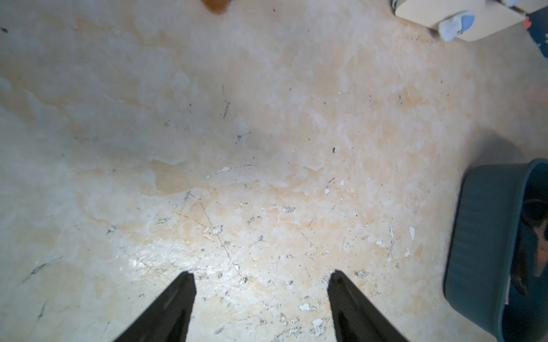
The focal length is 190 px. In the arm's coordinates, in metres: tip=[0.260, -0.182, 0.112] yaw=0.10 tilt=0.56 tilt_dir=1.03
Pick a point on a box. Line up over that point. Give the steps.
Box: at (486, 237)
Where the gripper would land: (231, 224)
Offset right in the image ≈ 0.340 m
Offset up in the image ≈ -0.040 m
Image right, in the arm's axes = (cos(yaw), sin(yaw)) = (cos(0.10), sin(0.10)) = (0.995, 0.100)
Image up, in the arm's axes = (-sin(yaw), cos(yaw)) = (-0.100, 0.995)
Move = offset right * image right + offset up * image up = 0.340 * (0.995, 0.100) + (-0.040) * (-0.100, 0.995) = (0.342, -0.006) m
Target = tip + move = (0.260, -0.182) + (0.342, -0.006) = (0.602, -0.188) m
Distance to move = sqrt(0.342^2 + (-0.006)^2) = 0.342 m
Lined up already (within 0.02 m)? 0.342 >= 0.02, so no
